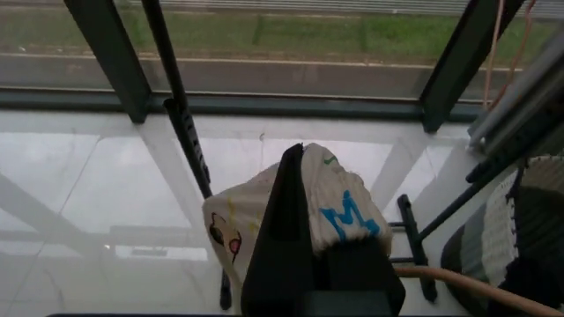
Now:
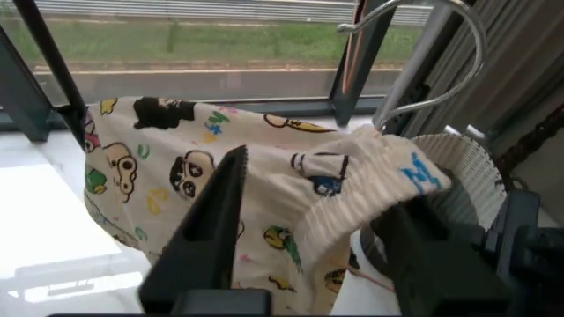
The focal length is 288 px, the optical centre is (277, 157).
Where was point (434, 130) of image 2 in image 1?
[550, 148]
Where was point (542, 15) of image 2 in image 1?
out of view
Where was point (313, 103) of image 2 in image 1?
[399, 105]
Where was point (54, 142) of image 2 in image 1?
[150, 124]
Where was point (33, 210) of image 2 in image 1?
[129, 184]
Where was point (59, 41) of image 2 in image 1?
hidden
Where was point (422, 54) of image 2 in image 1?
[552, 55]
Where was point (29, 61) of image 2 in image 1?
[136, 48]
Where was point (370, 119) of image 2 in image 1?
[466, 128]
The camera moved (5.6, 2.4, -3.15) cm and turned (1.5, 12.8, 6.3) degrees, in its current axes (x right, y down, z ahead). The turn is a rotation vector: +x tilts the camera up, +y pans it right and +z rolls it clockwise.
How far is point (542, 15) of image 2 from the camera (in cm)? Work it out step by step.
In image 1: out of view, so can't triangulate
Estimated depth ~ 122.9 cm
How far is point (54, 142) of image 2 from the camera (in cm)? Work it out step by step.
In image 1: (150, 124)
Lens distortion: small
Without the rotation = (150, 124) rotated by (-1.5, -12.8, -6.3) degrees = (61, 147)
Shift in x = 61 - 54 = 7 px, too small to triangulate
Estimated depth ~ 125.6 cm
